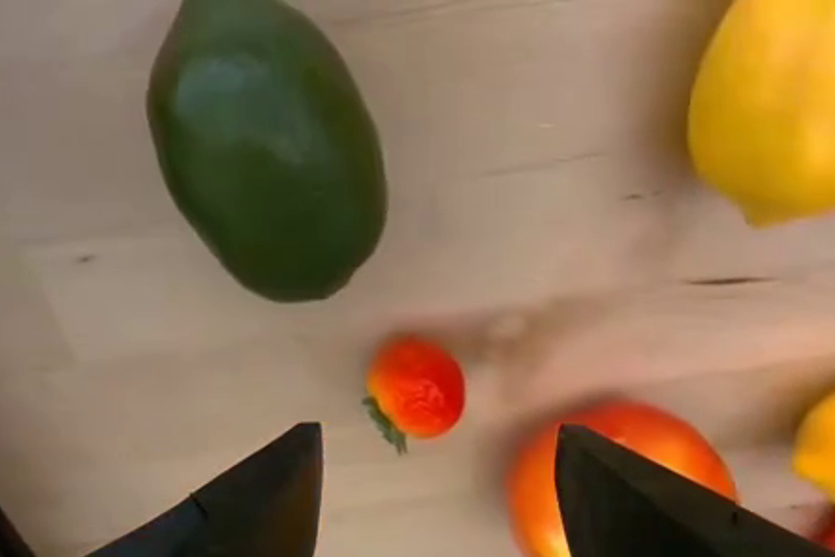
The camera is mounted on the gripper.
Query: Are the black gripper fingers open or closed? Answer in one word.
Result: Open
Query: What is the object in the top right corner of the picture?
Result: It is a yellow fruit that looks like a lemon.
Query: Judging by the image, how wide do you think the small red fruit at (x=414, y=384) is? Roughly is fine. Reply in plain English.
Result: Something like 4 cm.
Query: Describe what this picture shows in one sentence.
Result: Several fruit-like items in green, yellow, red and orange lie on a light wooden surface, with two black gripper fingers at the bottom of the view.
